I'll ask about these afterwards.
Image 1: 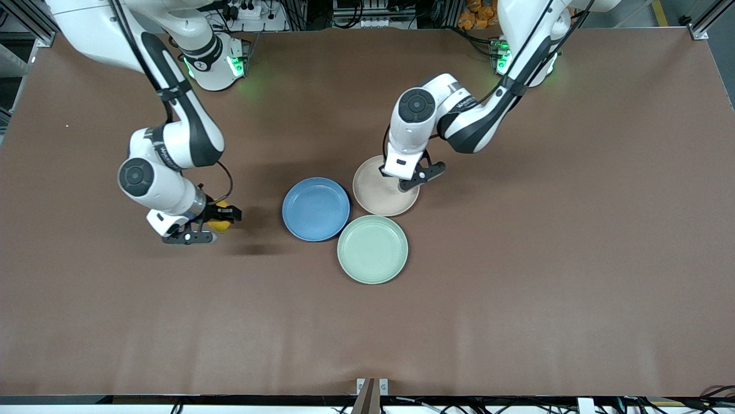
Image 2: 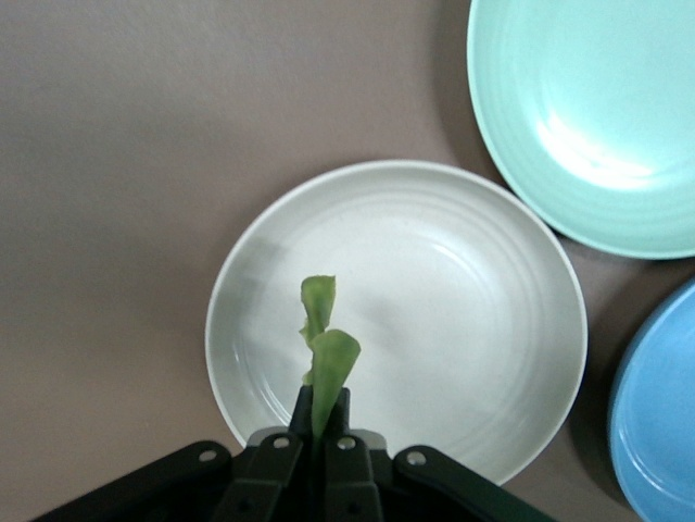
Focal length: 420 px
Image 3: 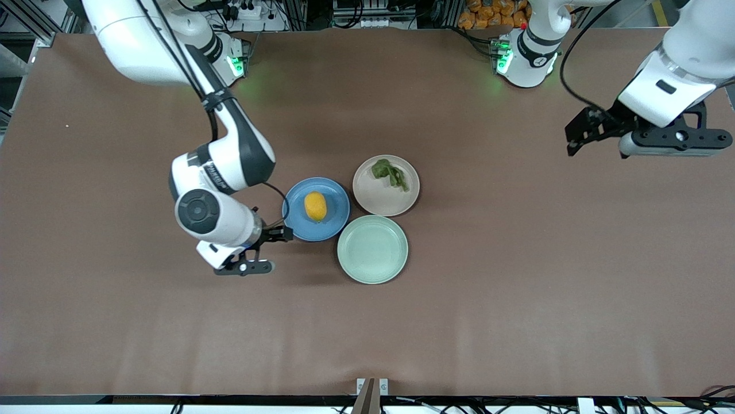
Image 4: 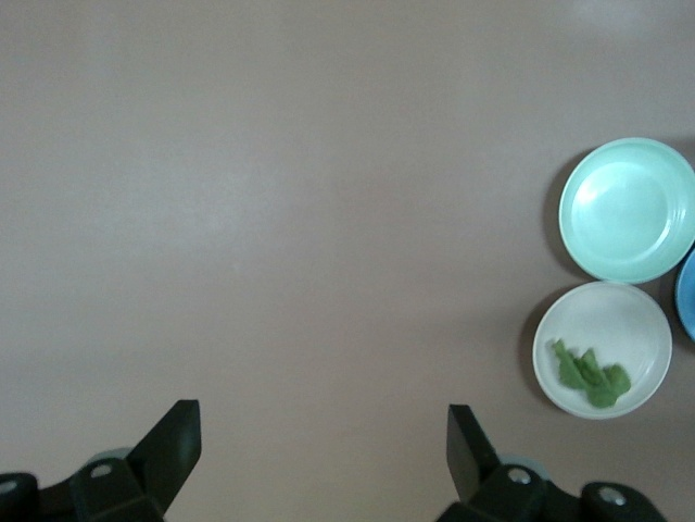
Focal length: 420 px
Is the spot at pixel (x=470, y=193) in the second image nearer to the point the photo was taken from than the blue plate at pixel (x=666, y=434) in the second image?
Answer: Yep.
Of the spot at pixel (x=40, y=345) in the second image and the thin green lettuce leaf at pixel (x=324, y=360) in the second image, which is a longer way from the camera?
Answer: spot at pixel (x=40, y=345) in the second image
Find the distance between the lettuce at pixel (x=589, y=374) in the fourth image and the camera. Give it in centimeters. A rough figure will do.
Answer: 59
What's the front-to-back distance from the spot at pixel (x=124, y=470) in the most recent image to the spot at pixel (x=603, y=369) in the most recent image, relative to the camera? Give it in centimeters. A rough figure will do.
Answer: 51
